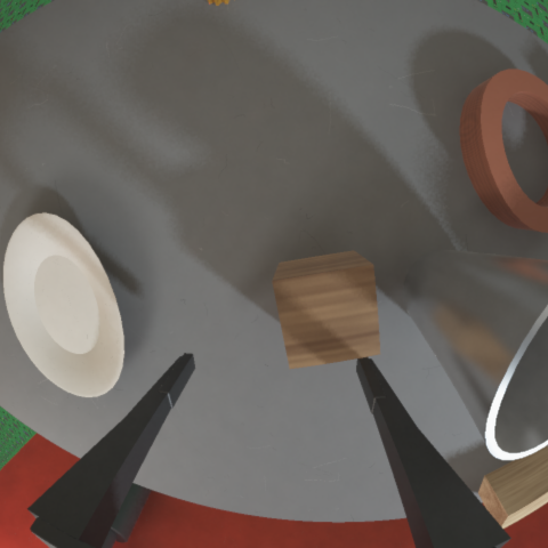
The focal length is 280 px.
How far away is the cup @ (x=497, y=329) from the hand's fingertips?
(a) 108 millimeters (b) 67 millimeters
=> a
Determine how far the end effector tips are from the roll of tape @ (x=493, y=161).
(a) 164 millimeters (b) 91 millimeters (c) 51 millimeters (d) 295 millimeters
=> a
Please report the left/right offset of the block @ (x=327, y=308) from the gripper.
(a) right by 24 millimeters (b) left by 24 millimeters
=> a
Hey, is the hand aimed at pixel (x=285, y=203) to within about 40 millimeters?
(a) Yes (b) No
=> b
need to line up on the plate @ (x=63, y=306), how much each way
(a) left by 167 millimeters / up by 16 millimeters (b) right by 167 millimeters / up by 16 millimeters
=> a
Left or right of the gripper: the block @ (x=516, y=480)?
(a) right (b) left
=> a
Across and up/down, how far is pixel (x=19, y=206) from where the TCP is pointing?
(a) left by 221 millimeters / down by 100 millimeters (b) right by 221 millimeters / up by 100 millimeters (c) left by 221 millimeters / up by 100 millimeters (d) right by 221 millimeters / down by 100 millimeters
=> c
